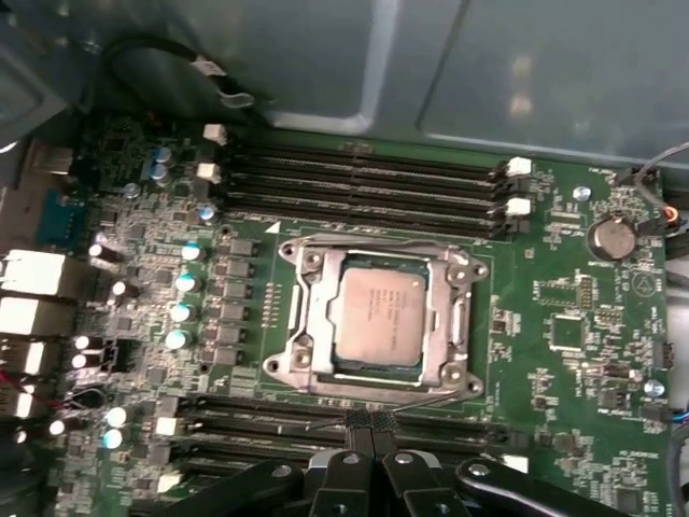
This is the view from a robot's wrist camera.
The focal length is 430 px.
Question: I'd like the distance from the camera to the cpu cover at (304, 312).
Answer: roughly 19.9 centimeters

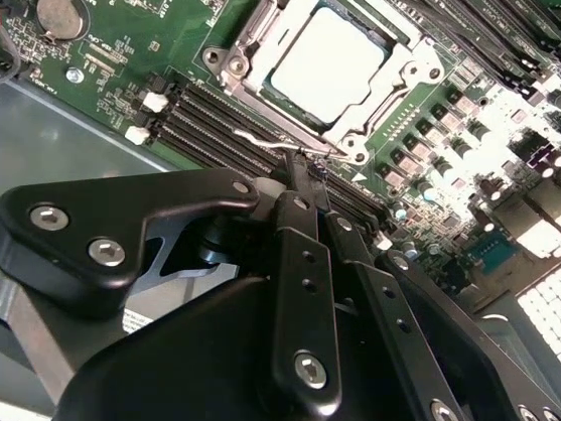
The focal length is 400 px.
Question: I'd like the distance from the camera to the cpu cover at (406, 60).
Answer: roughly 18.6 centimeters

